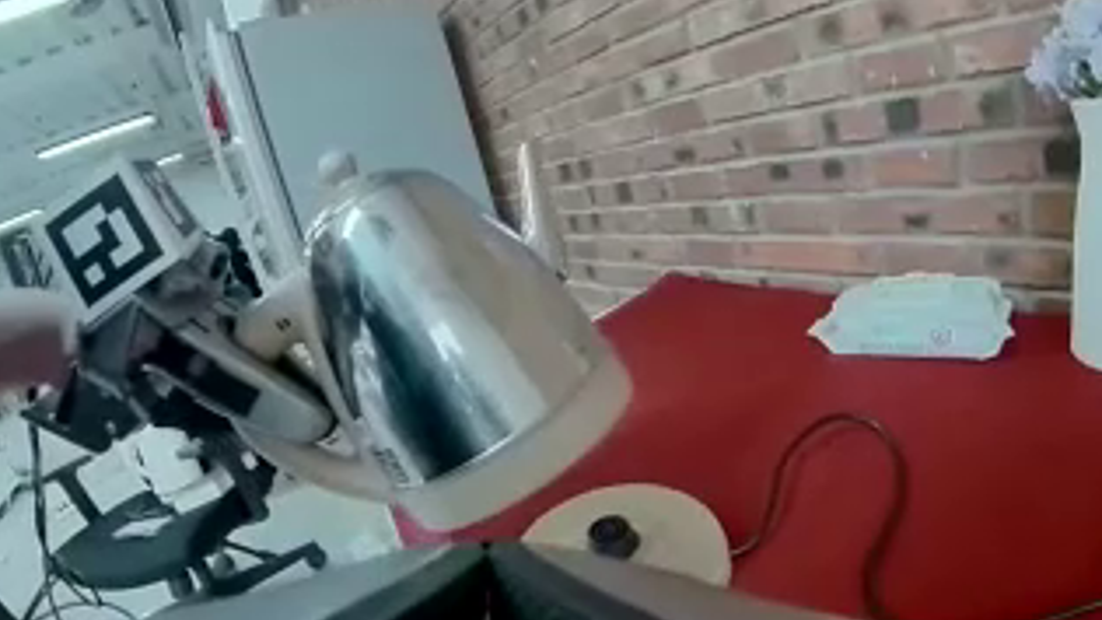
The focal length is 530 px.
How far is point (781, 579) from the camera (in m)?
0.293
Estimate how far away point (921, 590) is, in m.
0.238
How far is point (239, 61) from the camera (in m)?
1.088
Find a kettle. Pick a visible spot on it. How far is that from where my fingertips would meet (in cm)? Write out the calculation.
Where the fingertips would meet: pixel (452, 531), depth ≈ 10.7 cm
Kettle: pixel (467, 383), depth ≈ 24.5 cm
Ahead = object depth - fingertip depth = 24.5 - 10.7 = 13.8 cm
Right of the fingertips ≈ -0.2 cm
Down from the fingertips ≈ -0.6 cm
Total distance = sqrt(ahead^2 + right^2 + down^2) = sqrt(13.8^2 + (-0.2)^2 + (-0.6)^2) = 13.8 cm
